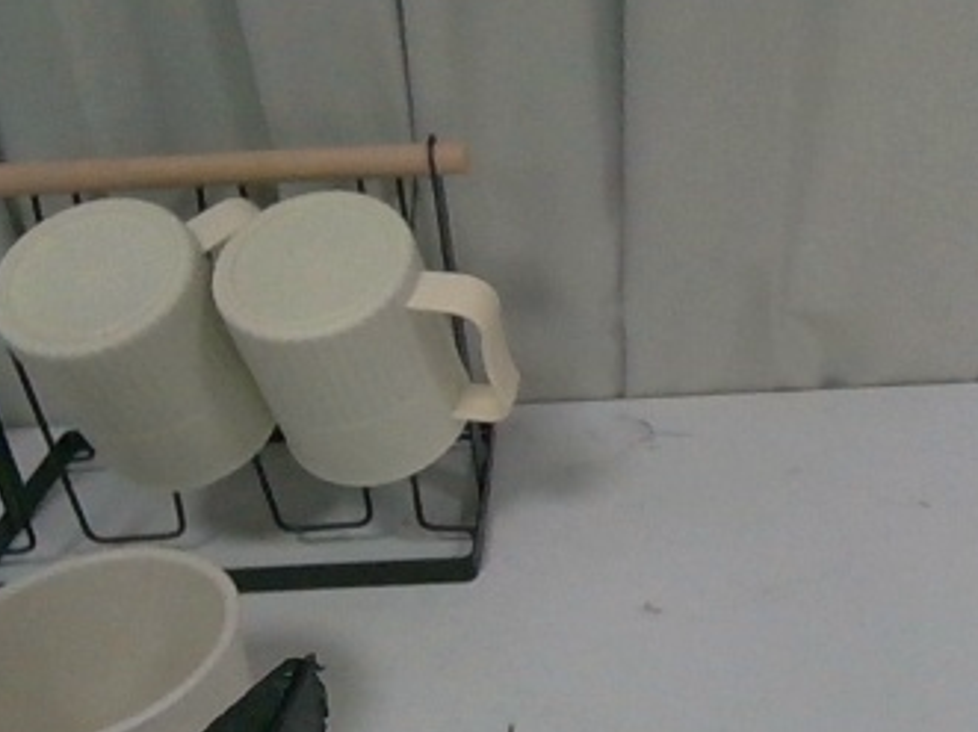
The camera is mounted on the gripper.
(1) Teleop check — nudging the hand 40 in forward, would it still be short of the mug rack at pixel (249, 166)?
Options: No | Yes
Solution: No
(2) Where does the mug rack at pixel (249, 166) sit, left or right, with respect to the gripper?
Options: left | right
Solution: left
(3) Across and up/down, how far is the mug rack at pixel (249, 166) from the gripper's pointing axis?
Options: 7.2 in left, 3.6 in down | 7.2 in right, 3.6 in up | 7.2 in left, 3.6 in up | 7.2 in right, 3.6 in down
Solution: 7.2 in left, 3.6 in down
